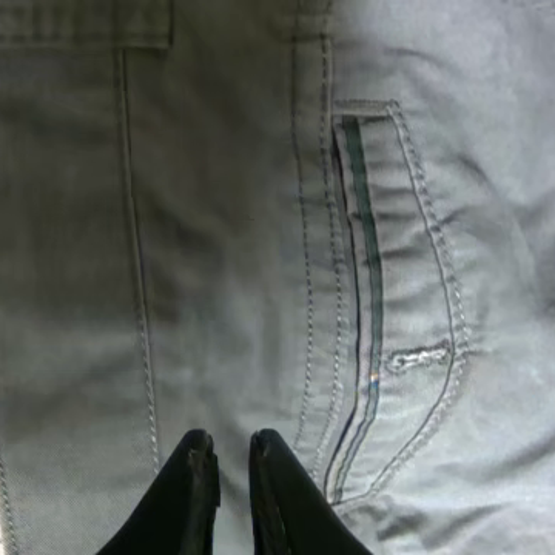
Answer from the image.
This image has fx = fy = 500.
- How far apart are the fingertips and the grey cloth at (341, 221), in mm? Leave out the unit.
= 65
